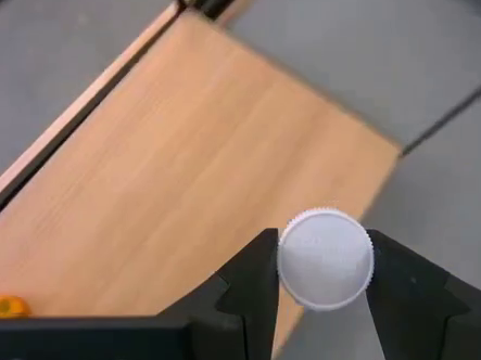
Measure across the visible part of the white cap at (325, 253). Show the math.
Real size: about 2.7 cm
Endpoints: (325, 208), (325, 310)
Apparent size = 310 - 208 = 102 px
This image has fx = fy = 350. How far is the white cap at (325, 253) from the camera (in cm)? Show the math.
Distance = focal length * real size / apparent size = 350 * 2.7 / 102 = 9.3 cm
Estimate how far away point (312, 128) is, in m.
0.25
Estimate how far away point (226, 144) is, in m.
0.24
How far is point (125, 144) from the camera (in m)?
0.24
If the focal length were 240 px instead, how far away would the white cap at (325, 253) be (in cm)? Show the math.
Distance = focal length * real size / apparent size = 240 * 2.7 / 102 = 6.4 cm
